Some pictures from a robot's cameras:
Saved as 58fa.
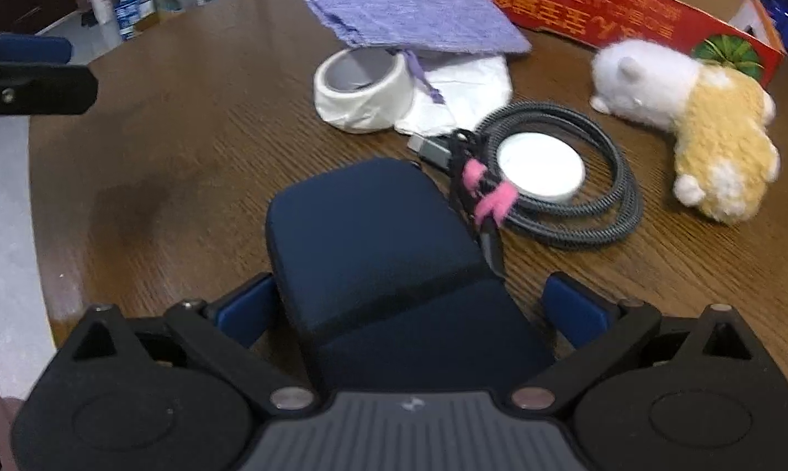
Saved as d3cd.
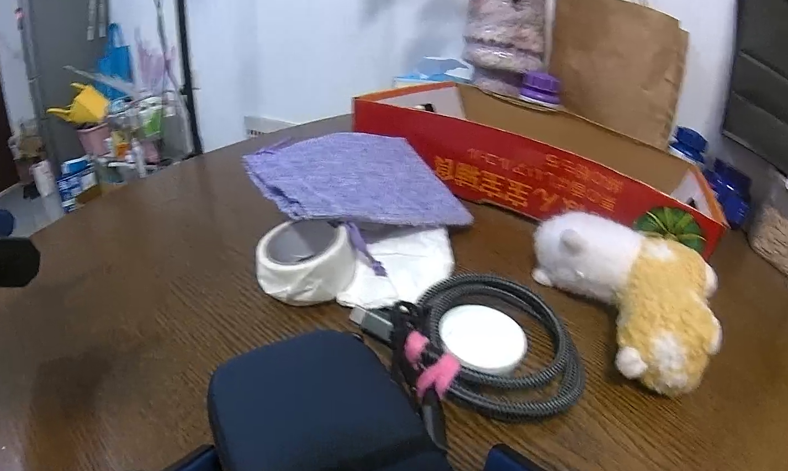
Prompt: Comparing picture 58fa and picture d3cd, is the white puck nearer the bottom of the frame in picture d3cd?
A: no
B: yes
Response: B

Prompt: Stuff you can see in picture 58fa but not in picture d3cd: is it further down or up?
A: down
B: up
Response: A

